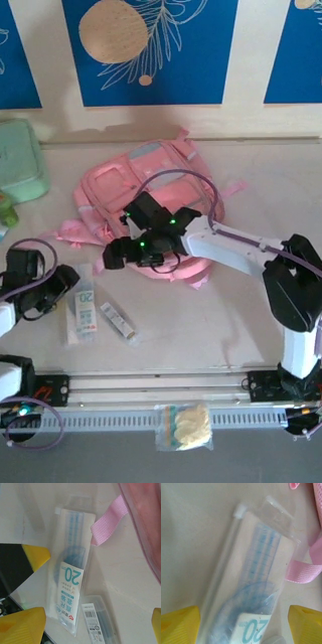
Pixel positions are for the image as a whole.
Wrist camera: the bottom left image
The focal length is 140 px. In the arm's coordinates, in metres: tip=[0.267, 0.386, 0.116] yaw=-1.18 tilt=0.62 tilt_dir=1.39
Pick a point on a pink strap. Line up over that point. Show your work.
Pink strap: pixel (108, 521)
Where the gripper would land: (138, 581)
Offset right in the picture ≈ -0.037 m
Offset up in the picture ≈ 0.078 m
Picture right, in the arm's axes = (cos(yaw), sin(yaw)) = (cos(-1.18), sin(-1.18)) = (0.381, -0.925)
Picture up, in the arm's axes = (-sin(yaw), cos(yaw)) = (0.925, 0.381)
Move = offset right · picture right + offset up · picture up = -0.037 · (0.381, -0.925) + 0.078 · (0.925, 0.381) = (0.058, 0.064) m
New position = tip + move = (0.267, 0.386) + (0.058, 0.064) = (0.325, 0.450) m
Distance to move = √(0.058² + 0.064²) = 0.086 m
Already lined up (within 0.02 m)? 0.086 ≥ 0.02, so no
